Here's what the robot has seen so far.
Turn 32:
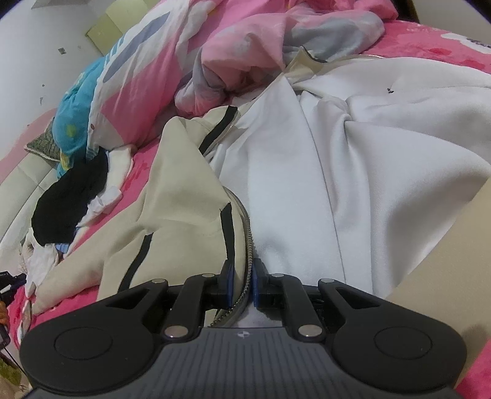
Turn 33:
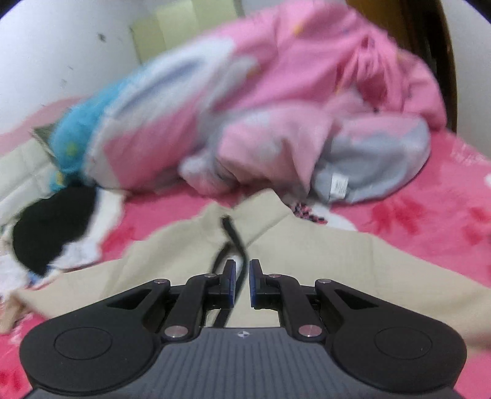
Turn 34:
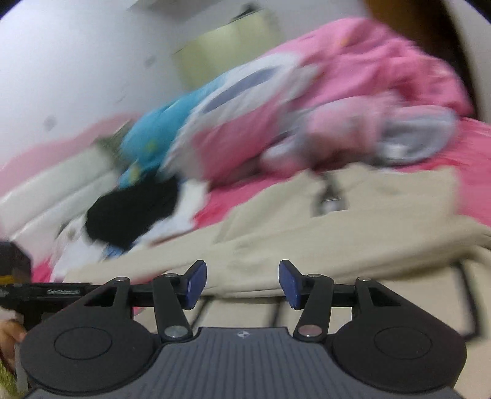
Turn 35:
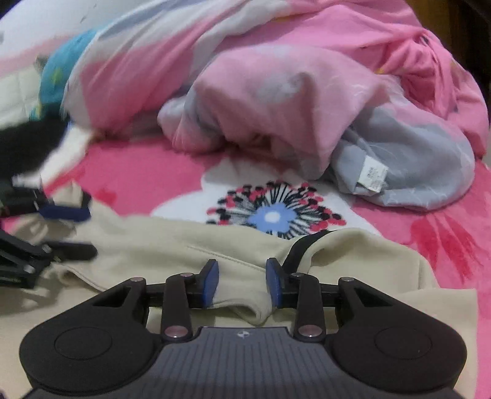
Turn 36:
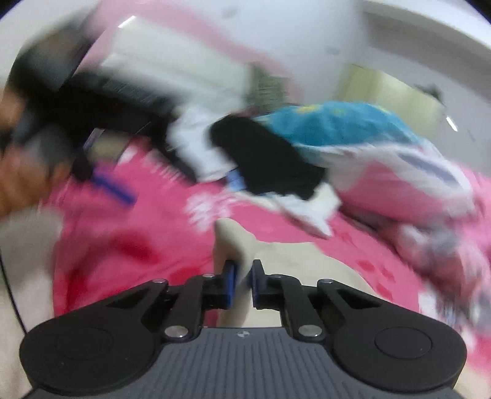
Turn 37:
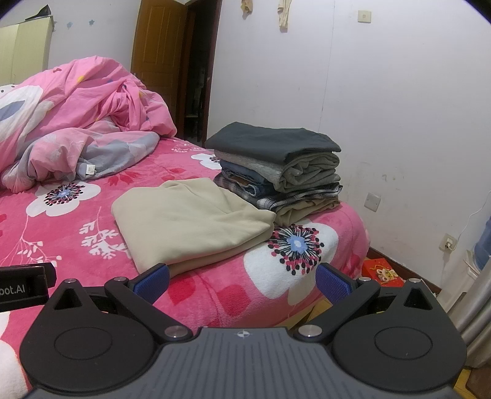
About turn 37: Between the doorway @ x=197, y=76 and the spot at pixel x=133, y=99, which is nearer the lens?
the spot at pixel x=133, y=99
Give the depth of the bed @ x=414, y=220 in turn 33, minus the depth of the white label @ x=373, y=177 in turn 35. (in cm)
8.3 centimetres
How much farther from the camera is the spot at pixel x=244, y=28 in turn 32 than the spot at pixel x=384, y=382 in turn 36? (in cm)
31.5 centimetres
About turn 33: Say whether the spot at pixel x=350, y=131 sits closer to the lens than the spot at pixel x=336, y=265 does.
no
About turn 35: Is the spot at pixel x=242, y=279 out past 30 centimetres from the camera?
no
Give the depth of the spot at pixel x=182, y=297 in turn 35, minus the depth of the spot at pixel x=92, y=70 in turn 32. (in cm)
-50.0 centimetres
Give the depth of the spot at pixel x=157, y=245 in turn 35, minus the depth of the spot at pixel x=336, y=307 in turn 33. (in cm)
8.1 centimetres
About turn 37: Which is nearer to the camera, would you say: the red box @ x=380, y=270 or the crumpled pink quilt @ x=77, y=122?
the crumpled pink quilt
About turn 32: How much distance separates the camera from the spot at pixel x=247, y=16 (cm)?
45.1 centimetres
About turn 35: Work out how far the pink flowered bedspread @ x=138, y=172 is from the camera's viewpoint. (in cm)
32.0 centimetres
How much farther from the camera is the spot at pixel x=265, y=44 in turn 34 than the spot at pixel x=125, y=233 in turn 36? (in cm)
144.5 centimetres
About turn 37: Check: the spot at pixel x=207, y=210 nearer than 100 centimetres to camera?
yes
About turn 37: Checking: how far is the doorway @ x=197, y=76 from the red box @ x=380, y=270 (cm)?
267.9 centimetres
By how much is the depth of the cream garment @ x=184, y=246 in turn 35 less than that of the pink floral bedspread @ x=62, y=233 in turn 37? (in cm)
20.5 centimetres
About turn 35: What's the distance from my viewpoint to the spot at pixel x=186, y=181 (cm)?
28.2 centimetres
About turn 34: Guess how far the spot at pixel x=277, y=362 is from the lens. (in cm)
4.6 centimetres
